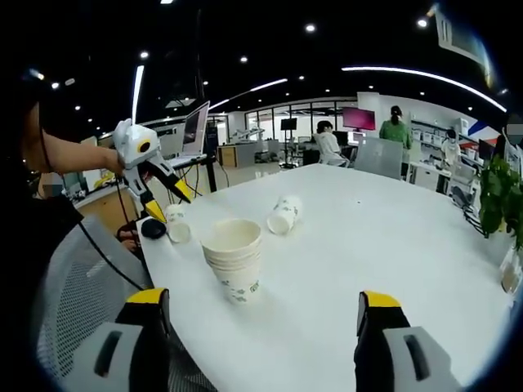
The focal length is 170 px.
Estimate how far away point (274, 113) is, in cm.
499.2
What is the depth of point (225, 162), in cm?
505.9
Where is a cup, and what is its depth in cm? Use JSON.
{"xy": [288, 211], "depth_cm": 37.2}
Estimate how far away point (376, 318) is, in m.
0.060
